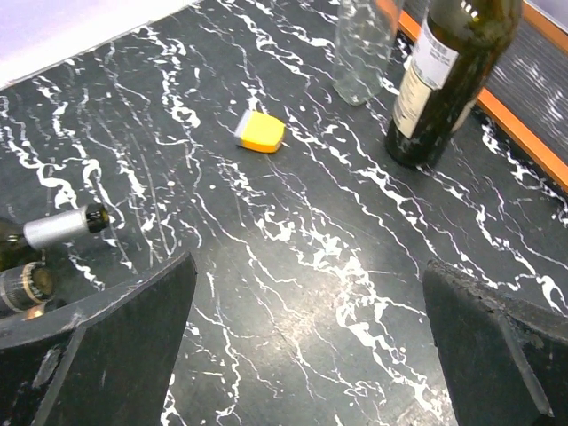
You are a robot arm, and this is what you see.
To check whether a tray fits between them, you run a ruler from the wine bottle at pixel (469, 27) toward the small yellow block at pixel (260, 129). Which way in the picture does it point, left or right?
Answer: left
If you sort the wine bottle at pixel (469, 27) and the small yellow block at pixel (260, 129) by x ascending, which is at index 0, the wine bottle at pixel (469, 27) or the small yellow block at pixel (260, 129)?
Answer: the small yellow block
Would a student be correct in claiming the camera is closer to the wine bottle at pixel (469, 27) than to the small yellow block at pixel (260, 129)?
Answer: yes
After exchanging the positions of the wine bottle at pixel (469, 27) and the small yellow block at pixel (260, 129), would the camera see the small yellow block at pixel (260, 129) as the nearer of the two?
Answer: yes
